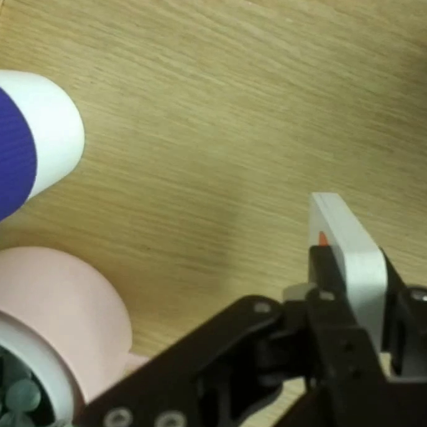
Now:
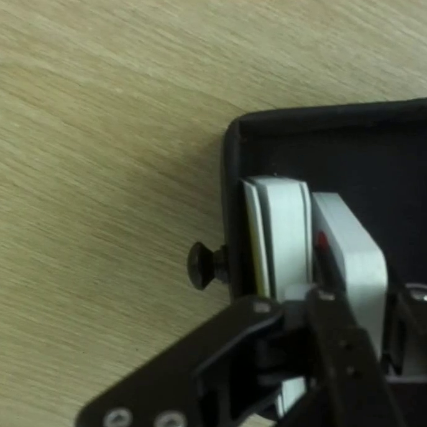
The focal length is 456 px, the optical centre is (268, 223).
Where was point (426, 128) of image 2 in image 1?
out of view
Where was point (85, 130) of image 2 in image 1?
[358, 15]
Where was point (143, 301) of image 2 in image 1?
[413, 189]
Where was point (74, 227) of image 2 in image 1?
[347, 120]
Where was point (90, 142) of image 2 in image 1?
[363, 28]
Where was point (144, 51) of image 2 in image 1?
out of view
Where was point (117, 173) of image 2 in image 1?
[390, 59]
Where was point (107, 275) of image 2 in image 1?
[378, 165]
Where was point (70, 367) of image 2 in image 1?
hidden
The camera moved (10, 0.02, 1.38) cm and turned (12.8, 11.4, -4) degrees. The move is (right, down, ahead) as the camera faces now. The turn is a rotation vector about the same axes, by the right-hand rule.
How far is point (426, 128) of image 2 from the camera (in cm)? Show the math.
Match in image 1: out of view, so can't triangulate
Estimated depth ≈ 24.6 cm
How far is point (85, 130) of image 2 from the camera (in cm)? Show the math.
Match in image 1: (358, 15)
Lens distortion: small
Without the rotation = (358, 15) rotated by (-12.8, -11.4, 4) degrees = (272, 134)
Parallax in x = 272 - 85 = 187 px
Pixels from centre = 272 - 268 = 4 px
Depth = (focal length * move right - pixels from centre * move ahead) / parallax = (456 * 10 - 4 * 1.38) / 187 = (4560 - 5.52) / 187 = 4554.48 / 187 = 24.4 cm
